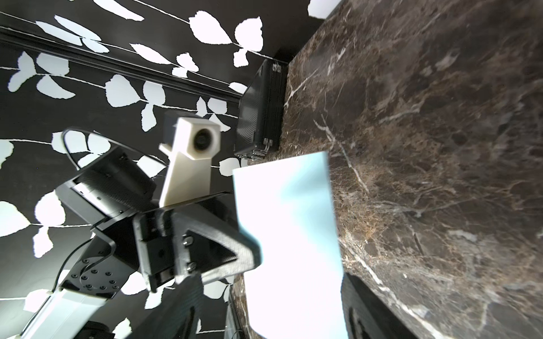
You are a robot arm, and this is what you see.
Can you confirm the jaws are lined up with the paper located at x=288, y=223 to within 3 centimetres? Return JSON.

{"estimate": true}

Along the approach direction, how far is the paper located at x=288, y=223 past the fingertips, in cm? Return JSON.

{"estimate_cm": 3.4}

